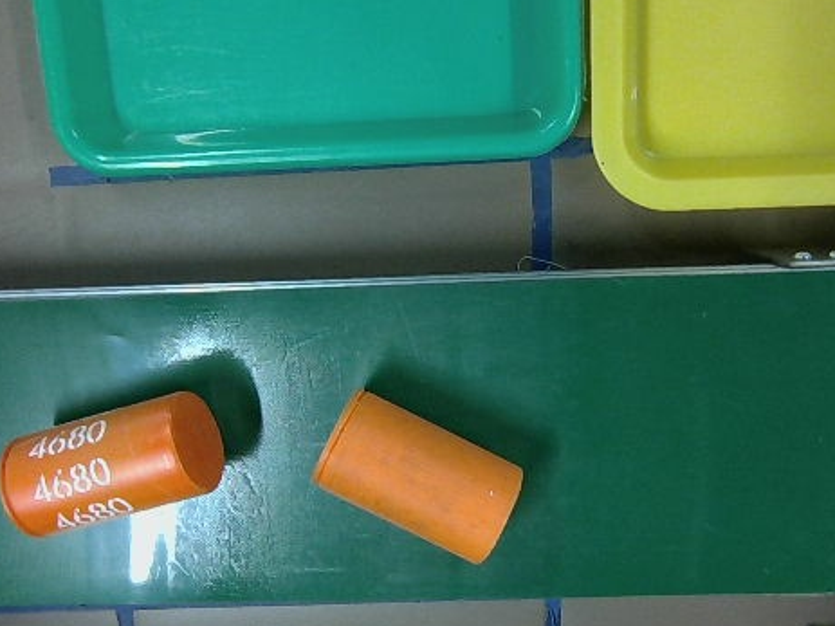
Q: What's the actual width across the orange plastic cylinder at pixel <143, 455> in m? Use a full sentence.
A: The orange plastic cylinder at pixel <143, 455> has a width of 0.05 meters.
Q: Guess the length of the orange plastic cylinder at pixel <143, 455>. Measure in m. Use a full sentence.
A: The true length of the orange plastic cylinder at pixel <143, 455>, not its pixel size, is 0.09 meters.
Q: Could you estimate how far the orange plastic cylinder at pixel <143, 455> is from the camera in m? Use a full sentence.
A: The camera is separated from the orange plastic cylinder at pixel <143, 455> by 0.35 meters.
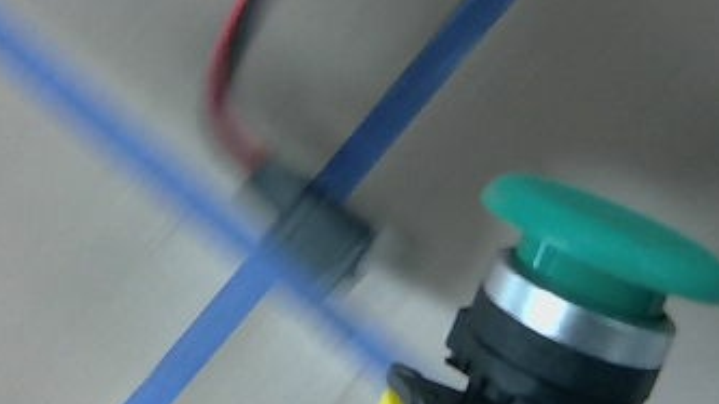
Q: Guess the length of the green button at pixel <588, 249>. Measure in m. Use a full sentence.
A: The true length of the green button at pixel <588, 249>, not its pixel size, is 0.04 meters.
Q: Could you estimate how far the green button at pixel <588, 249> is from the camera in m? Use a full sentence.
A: The camera is separated from the green button at pixel <588, 249> by 0.15 meters.
